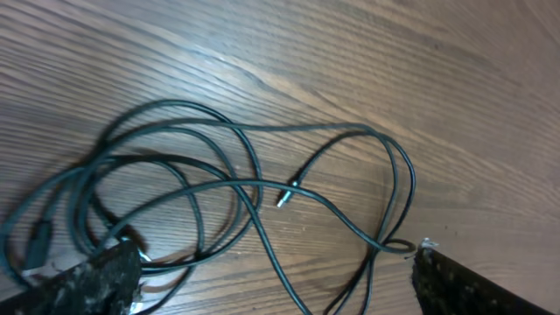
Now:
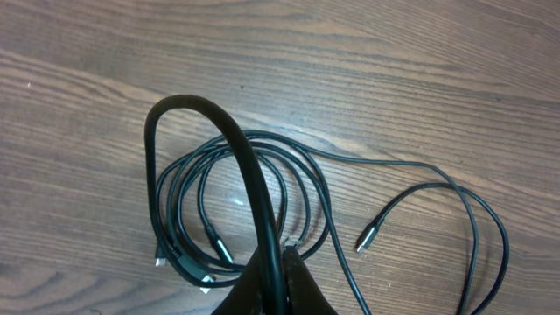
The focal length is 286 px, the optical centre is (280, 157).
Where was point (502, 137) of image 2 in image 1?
[430, 88]
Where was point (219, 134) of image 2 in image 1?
[105, 53]
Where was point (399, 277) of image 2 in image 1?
[313, 221]
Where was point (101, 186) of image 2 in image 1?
out of view
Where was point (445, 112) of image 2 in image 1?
[386, 54]
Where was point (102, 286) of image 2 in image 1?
out of view
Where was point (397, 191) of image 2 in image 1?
[324, 137]
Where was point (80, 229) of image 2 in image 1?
out of view
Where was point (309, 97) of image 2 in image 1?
[235, 14]
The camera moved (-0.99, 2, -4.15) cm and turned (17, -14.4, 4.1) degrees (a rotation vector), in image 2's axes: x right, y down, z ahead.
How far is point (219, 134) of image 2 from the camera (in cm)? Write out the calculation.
In image 1: (105, 53)
Lens distortion: small
Without the rotation = (105, 53) rotated by (-17, 14.4, -4.1) degrees = (195, 157)
Shift in x = 195 - 219 = -24 px
Pixels from centre = 195 - 280 = -85 px
Depth = (focal length · move right - pixels from centre · move ahead) / shift = (286 · (-0.99) - (-85) · (-4.15)) / (-24) = (-283.14 - 352.75) / (-24) = -635.89 / (-24) = 26.5 cm
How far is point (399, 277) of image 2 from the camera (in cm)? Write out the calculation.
In image 1: (313, 221)
Lens distortion: small
Without the rotation = (313, 221) rotated by (-17, 14.4, -4.1) degrees = (409, 323)
Shift in y = 323 - 277 = 46 px
Pixels from centre = 323 - 157 = 166 px
Depth = (focal length · move down - pixels from centre · move ahead) / shift = (286 · 2 - 166 · (-4.15)) / 46 = (572 - (-688.9)) / 46 = 1260.9 / 46 = 27.4 cm
